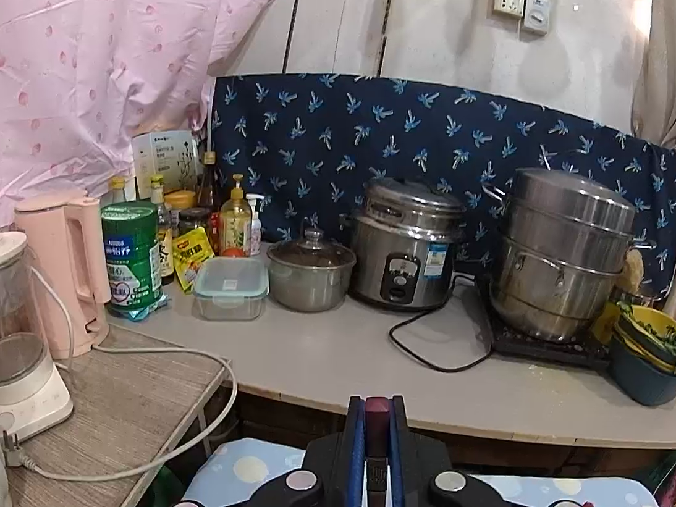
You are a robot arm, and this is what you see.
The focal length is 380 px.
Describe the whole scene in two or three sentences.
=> A cluttered kitchen counter holds a stacked steel steamer, a cooker, a lidded pot, a clear food container and a group of bottles. A dark blue patterned cloth hangs behind them, with a pink curtain to the left. Dark gripper parts reach in from the bottom of the view.
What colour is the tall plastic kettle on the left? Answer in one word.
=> Pink
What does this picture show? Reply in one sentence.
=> It shows a kitchen counter with pots, a cooker, bottles and containers, seen from above a robot gripper.
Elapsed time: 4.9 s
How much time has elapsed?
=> 4.9 seconds have elapsed.
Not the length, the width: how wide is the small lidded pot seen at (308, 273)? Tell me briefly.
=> roughly 17.7 centimeters
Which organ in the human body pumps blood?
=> The heart
